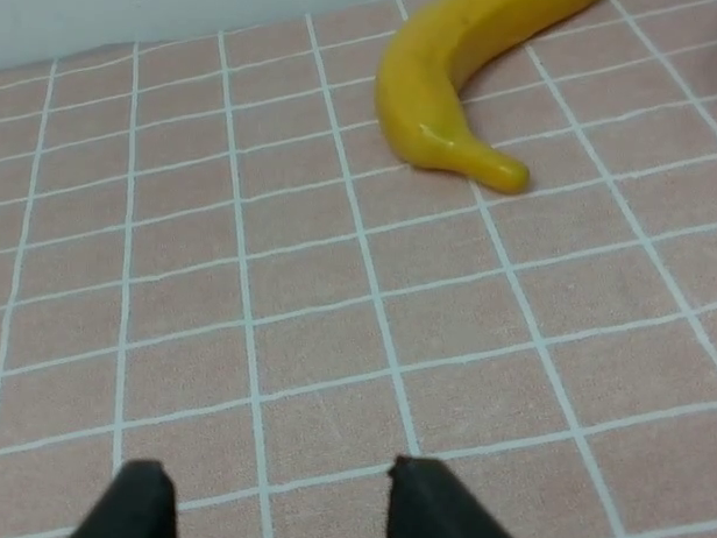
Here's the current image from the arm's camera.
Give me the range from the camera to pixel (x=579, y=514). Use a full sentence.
Pixel (x=579, y=514) has a depth from the camera of 11.3 in.
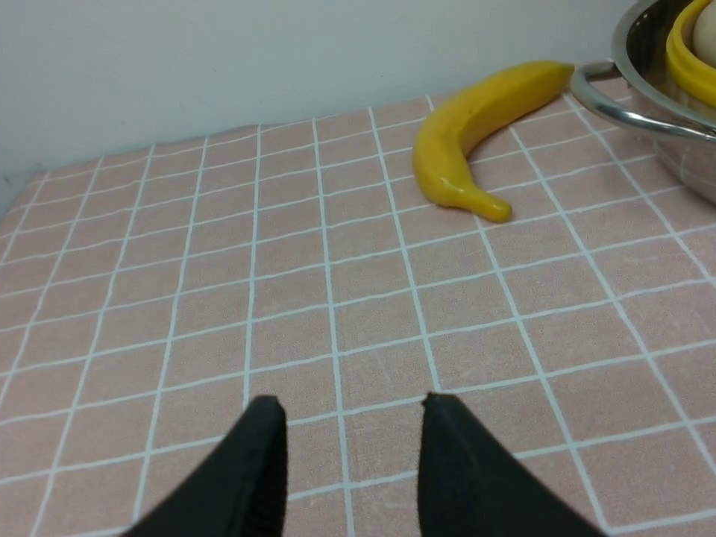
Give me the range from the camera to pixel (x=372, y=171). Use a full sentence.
Pixel (x=372, y=171) has a depth from the camera of 18.3 in.
